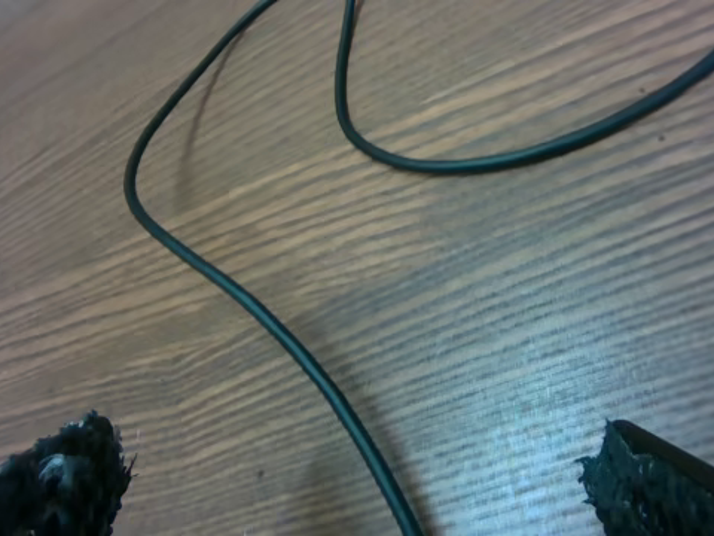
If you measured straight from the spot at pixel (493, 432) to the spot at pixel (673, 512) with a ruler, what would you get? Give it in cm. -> Taking depth into account, the spot at pixel (493, 432) and the spot at pixel (673, 512) are 6.0cm apart.
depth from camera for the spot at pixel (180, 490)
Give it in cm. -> The distance between the lens and the spot at pixel (180, 490) is 16.6cm.
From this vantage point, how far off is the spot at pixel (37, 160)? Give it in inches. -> In camera coordinates, the spot at pixel (37, 160) has a depth of 12.9in.
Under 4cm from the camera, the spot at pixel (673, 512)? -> No
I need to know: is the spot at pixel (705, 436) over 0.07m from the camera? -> Yes
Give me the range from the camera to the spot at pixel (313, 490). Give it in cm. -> The range from the camera to the spot at pixel (313, 490) is 14.6cm.
